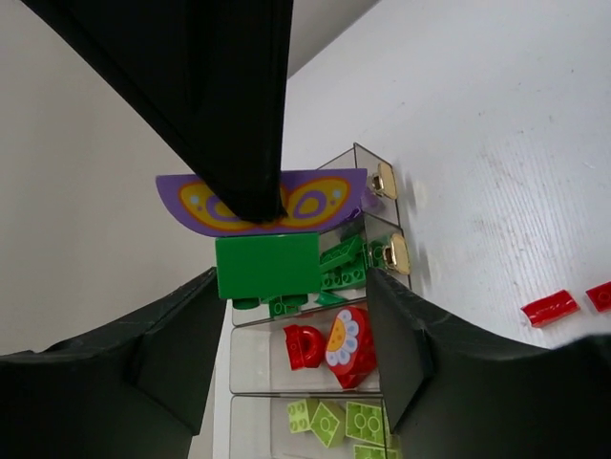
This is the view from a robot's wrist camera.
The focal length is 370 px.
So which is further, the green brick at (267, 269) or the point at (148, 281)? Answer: point at (148, 281)
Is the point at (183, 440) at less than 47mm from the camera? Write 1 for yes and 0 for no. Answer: 0
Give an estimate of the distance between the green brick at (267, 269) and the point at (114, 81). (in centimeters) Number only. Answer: 6.3
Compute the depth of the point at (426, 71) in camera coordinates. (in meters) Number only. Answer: 0.420
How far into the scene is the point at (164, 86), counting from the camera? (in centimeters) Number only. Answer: 9.0
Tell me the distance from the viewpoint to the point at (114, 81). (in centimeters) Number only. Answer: 8.6
